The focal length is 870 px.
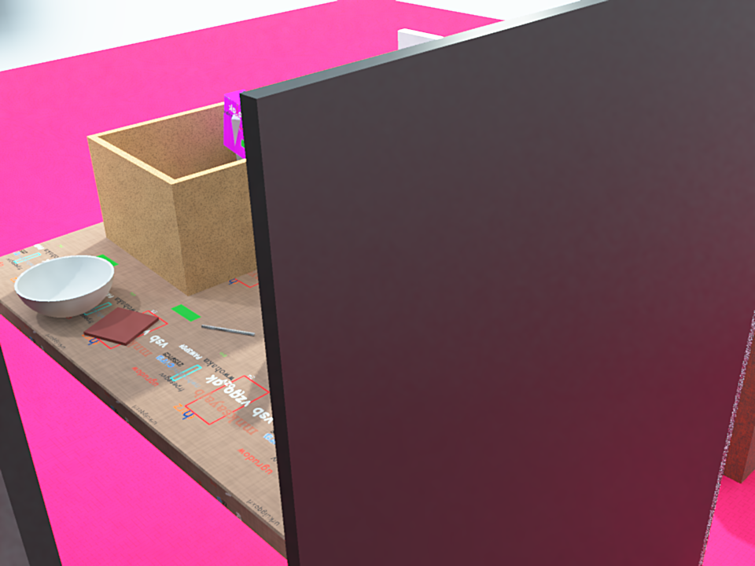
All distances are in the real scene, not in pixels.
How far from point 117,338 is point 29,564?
0.567 meters

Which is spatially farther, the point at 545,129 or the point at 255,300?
the point at 255,300

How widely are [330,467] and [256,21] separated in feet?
20.184

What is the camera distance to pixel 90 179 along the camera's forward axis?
380.5 centimetres

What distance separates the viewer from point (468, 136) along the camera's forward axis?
2.456 ft

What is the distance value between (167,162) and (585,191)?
75.1cm

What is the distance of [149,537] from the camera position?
1.935 metres

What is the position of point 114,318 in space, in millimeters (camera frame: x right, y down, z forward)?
(-353, 48, 1165)

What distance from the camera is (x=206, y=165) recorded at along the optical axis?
145.9 centimetres

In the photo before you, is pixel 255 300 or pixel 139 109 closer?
pixel 255 300

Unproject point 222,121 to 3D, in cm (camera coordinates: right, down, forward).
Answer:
(-25.8, -27.0, 145.0)

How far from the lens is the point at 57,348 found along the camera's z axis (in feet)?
3.658

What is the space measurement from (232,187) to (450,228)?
1.686 ft

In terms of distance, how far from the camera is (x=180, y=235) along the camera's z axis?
1.178 m

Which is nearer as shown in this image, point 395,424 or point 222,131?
point 395,424

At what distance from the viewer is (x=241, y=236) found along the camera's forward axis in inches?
49.07

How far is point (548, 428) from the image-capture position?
104.7cm
